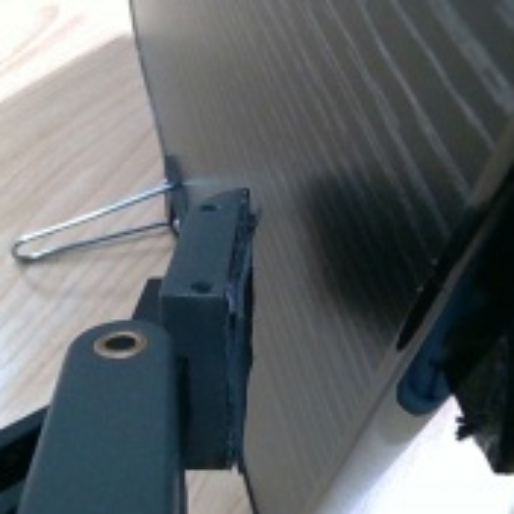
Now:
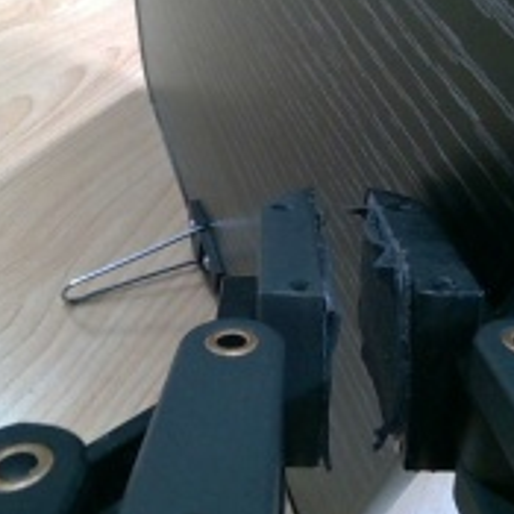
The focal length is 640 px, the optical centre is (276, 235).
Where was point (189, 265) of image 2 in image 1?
[159, 227]
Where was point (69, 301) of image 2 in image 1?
[21, 259]
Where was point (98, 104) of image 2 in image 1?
[71, 46]
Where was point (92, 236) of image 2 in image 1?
[54, 189]
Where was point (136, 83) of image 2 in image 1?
[117, 25]
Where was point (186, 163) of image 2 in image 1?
[161, 111]
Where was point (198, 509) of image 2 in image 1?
on the gripper
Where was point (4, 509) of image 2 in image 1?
on the gripper
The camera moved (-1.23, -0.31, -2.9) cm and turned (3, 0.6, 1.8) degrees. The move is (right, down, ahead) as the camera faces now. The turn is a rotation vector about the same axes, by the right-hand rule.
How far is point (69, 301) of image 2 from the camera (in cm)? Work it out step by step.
Match in image 1: (21, 259)
Lens distortion: small
Without the rotation = (21, 259) rotated by (-3, -0.6, -1.8) degrees = (14, 301)
Shift in x = 14 - 69 = -55 px
Pixels from centre = 14 - 276 = -262 px
Depth = (focal length · move right - pixels from centre · move ahead) / shift = (640 · (-1.23) - (-262) · (-2.9)) / (-55) = (-787.2 - 759.8) / (-55) = -1547 / (-55) = 28.1 cm
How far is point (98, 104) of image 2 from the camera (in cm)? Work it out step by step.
Match in image 1: (71, 46)
Lens distortion: small
Without the rotation = (71, 46) rotated by (-3, -0.6, -1.8) degrees = (61, 88)
Shift in x = 61 - 98 = -37 px
Pixels from centre = 61 - 276 = -215 px
Depth = (focal length · move right - pixels from centre · move ahead) / shift = (640 · (-1.23) - (-215) · (-2.9)) / (-37) = (-787.2 - 623.5) / (-37) = -1410.7 / (-37) = 38.1 cm
